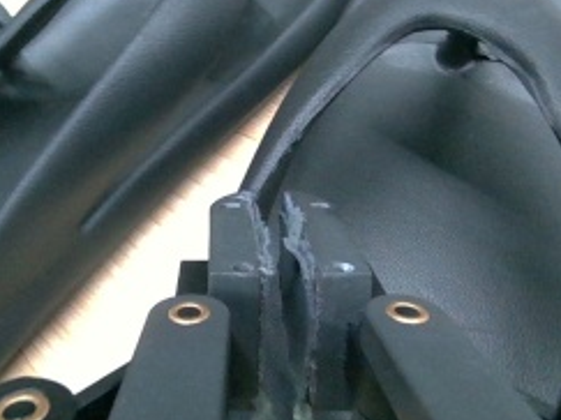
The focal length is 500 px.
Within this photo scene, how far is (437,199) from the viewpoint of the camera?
0.162 m

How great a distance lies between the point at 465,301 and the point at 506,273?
1.4 cm

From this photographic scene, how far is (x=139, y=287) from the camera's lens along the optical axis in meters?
0.171

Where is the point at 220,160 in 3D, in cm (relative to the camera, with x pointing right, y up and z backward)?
(-2.3, 1.9, -18.7)

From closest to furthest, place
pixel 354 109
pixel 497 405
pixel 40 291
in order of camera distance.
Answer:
pixel 497 405 < pixel 40 291 < pixel 354 109

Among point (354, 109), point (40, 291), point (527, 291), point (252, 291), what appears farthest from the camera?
point (354, 109)

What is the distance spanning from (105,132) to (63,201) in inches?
1.02

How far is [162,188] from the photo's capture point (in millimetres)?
176

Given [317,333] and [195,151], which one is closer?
[317,333]

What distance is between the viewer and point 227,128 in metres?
0.183

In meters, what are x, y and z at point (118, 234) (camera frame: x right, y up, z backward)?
(-0.057, -0.009, -0.172)

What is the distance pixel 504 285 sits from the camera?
136 mm

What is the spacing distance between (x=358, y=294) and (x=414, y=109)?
0.371 ft

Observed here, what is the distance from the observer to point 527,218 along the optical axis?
0.481 feet

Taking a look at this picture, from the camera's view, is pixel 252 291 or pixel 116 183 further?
pixel 116 183

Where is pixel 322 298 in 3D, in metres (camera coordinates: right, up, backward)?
(0.006, -0.014, -0.079)

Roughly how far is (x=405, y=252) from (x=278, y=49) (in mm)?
87

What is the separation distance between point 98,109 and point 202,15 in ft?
0.155

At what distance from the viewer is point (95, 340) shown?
0.165 metres

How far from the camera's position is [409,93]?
17.9 centimetres

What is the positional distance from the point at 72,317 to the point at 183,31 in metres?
0.105

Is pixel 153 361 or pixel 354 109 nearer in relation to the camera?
pixel 153 361

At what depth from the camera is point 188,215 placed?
17.9cm
